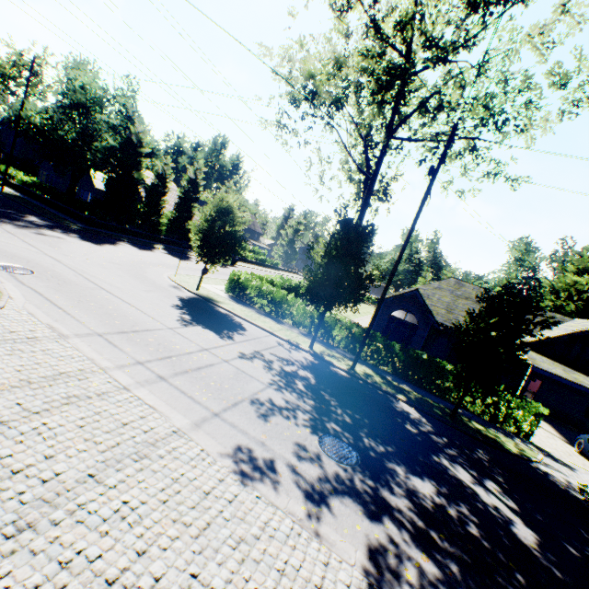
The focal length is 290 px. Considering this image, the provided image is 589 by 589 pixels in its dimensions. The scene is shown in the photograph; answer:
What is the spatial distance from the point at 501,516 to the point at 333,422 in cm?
464

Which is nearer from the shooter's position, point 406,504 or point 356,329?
point 406,504

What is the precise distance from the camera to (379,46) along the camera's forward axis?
15.9 m

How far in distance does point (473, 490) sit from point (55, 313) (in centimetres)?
1317

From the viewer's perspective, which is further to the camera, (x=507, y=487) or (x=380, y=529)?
(x=507, y=487)

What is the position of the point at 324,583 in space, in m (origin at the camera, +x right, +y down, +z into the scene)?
(0.43, 4.16, 4.23)

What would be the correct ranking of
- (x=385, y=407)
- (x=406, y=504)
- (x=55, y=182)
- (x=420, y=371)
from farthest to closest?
(x=55, y=182)
(x=420, y=371)
(x=385, y=407)
(x=406, y=504)

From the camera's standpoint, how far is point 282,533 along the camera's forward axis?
4.75 meters

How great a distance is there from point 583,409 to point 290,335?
73.0 ft

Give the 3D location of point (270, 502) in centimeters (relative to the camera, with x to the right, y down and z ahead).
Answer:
(-43, 370, 523)

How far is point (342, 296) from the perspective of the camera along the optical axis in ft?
48.2

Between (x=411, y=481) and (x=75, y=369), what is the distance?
8.56 meters

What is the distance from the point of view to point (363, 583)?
448cm

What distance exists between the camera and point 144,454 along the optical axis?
5172mm

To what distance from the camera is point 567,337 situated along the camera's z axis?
21.2 m

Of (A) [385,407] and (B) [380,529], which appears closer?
(B) [380,529]

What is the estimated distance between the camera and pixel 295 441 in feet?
23.9

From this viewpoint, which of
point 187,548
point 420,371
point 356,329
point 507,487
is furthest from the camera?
point 356,329

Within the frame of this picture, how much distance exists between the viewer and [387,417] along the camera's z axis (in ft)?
35.4

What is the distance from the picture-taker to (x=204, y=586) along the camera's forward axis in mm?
3635

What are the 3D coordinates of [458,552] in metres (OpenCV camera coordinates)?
(3.22, 5.05, 5.77)

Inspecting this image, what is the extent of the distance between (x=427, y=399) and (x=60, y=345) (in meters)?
14.6

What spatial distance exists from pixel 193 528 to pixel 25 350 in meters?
5.72
